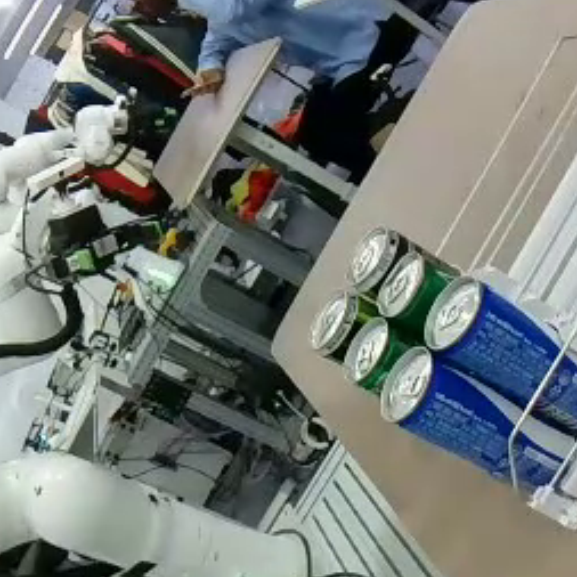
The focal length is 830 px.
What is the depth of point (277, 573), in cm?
108.1
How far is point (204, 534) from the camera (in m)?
1.048
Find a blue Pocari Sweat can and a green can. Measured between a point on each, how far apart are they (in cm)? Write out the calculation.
Blue Pocari Sweat can: at (484, 336), depth: about 48.4 cm
Green can: at (418, 279), depth: about 56.6 cm
Offset in the image plane: about 5.4 cm
Depth offset = 56.6 - 48.4 = 8.2 cm
Total distance = sqrt(offset in the image plane^2 + depth offset^2) = sqrt(5.4^2 + 8.2^2) = 9.8 cm
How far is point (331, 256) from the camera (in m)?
1.137
